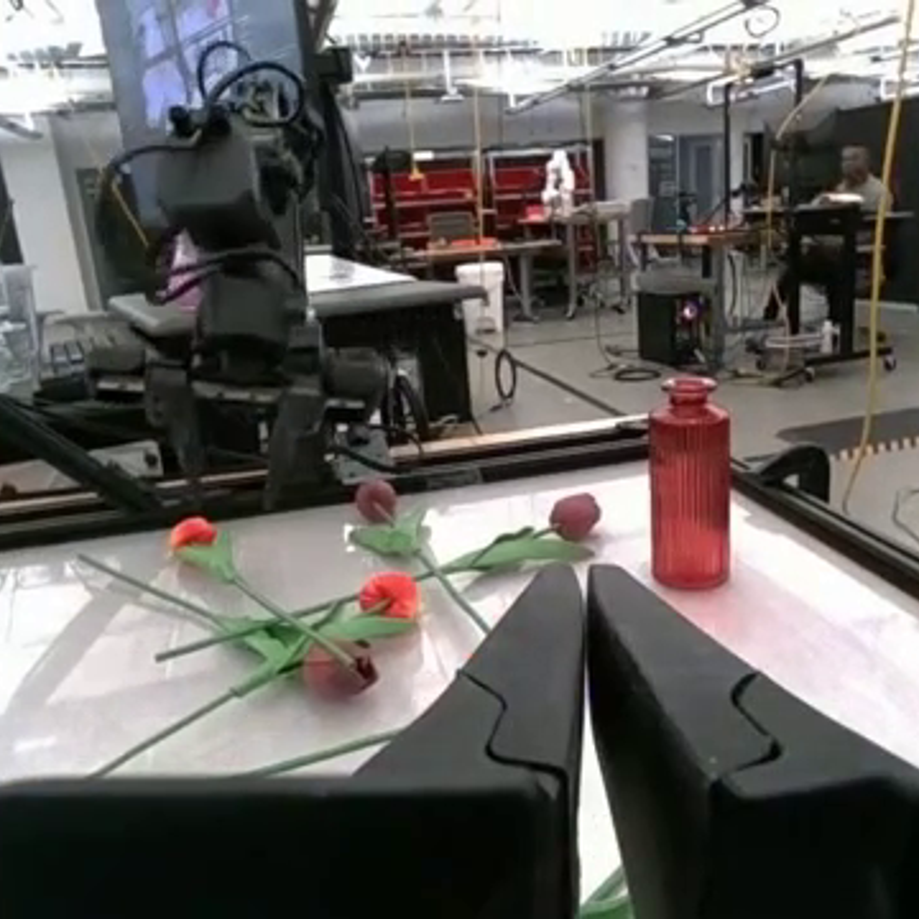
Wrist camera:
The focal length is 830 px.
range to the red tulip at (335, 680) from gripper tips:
34.8 cm.
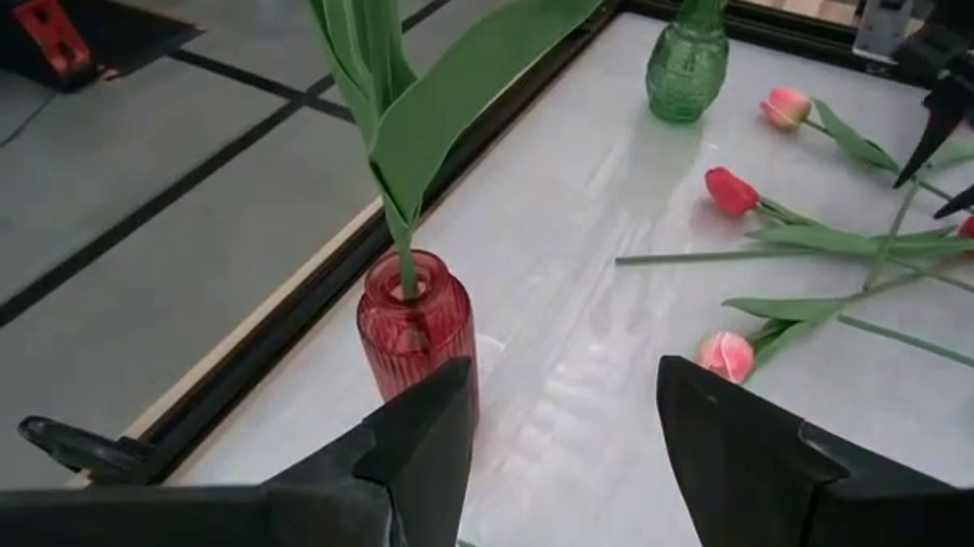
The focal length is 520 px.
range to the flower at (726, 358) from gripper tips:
23.0 cm.
